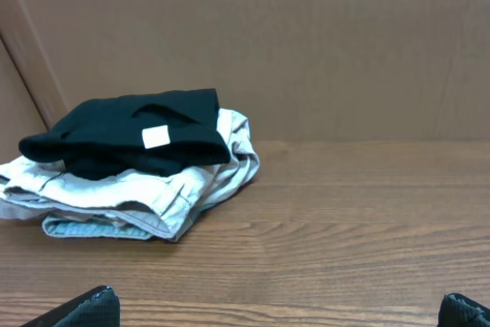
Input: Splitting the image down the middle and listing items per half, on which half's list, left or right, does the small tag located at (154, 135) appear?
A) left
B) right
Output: A
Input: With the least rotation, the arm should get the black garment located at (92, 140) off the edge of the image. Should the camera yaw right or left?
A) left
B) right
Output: B
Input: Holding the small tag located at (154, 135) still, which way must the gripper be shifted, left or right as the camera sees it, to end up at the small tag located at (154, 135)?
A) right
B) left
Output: B
